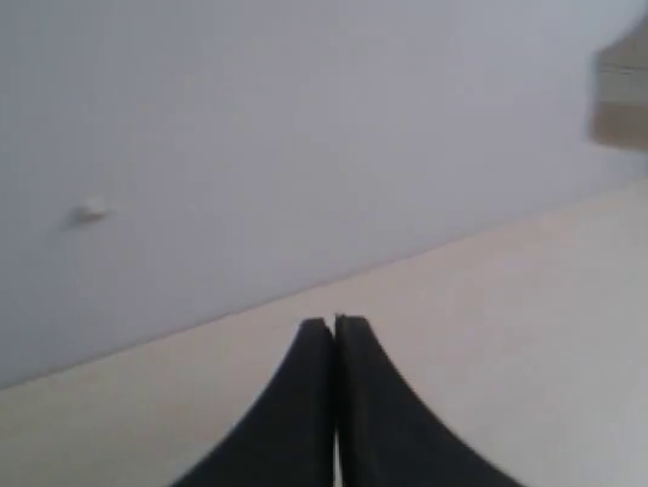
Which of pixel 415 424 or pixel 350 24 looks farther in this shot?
pixel 350 24

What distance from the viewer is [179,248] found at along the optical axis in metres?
0.454

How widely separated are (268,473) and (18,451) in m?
0.402

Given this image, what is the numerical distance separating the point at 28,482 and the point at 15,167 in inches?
7.75

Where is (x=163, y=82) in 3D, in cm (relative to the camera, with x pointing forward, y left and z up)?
(36.5, 10.0, 10.0)

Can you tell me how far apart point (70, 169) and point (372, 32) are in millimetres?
235

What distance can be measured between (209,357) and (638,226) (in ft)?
2.000

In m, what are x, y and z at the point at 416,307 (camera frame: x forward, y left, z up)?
(0.587, -0.091, -0.062)

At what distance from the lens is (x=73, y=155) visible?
1.187 ft

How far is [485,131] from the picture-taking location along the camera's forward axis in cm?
59.3

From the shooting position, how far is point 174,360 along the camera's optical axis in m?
0.489

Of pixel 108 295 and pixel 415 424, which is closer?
pixel 415 424

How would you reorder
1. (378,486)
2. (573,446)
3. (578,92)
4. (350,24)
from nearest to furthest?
1. (378,486)
2. (350,24)
3. (573,446)
4. (578,92)

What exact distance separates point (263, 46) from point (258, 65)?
1.4 centimetres

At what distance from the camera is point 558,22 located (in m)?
0.569

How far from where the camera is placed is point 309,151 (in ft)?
1.538

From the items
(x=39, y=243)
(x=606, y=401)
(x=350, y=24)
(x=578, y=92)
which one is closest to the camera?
(x=39, y=243)

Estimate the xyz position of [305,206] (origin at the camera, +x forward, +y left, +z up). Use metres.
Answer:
(0.503, 0.015, 0.032)

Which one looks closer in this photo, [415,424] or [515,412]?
[415,424]

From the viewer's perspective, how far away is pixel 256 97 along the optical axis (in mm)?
410

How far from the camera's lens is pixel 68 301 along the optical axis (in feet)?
1.401

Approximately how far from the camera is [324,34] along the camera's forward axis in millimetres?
412

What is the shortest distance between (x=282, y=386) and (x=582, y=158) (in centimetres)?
73.1
